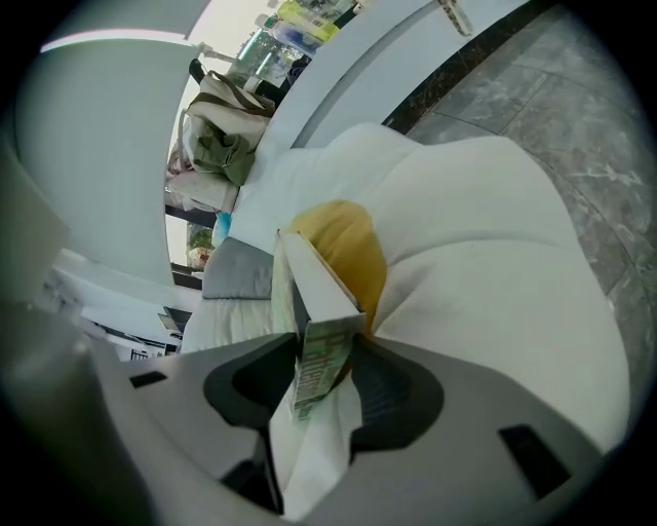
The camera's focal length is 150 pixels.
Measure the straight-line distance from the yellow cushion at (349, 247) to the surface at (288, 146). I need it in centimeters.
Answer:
My estimate is 41.3 cm.
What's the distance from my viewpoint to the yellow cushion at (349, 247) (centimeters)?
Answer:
Close to 19.7 cm.
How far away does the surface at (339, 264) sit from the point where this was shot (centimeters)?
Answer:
Around 20.0 cm.
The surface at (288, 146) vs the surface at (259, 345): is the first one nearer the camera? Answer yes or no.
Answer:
No
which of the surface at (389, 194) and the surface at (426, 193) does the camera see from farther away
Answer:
The farther one is the surface at (389, 194).
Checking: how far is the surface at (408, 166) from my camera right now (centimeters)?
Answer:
About 16.8 cm.
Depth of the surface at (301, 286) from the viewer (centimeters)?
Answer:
Its depth is about 9.9 cm.
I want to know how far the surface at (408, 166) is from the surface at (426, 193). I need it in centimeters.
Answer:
Approximately 5.8 cm.
